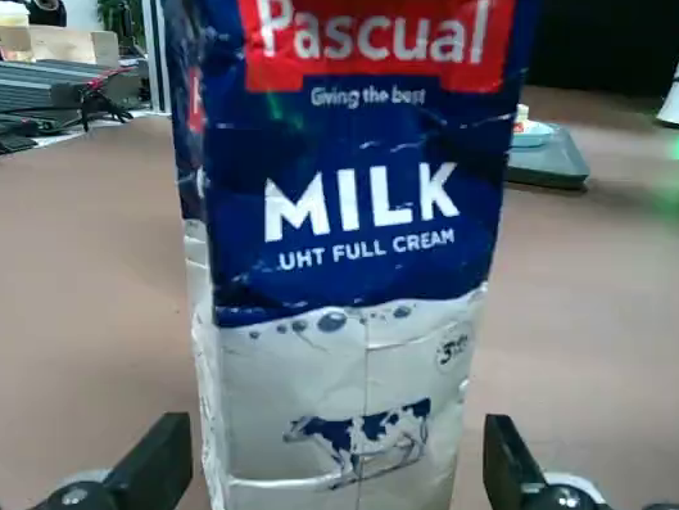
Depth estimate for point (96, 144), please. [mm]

641 millimeters

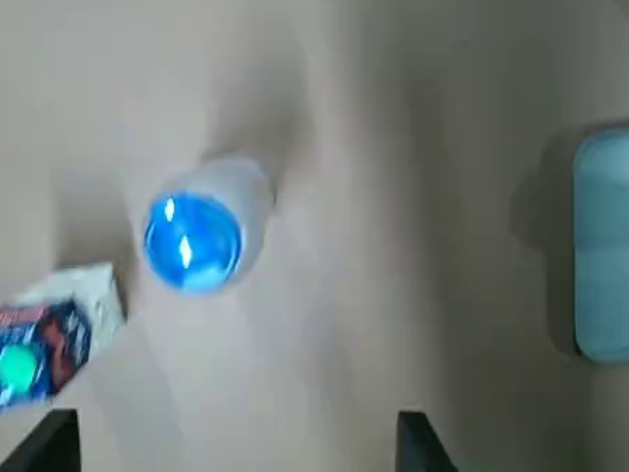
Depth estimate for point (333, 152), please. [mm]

579 millimeters

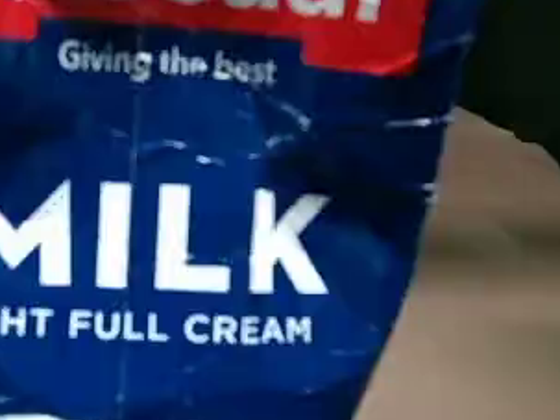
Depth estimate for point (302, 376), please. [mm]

81 millimeters

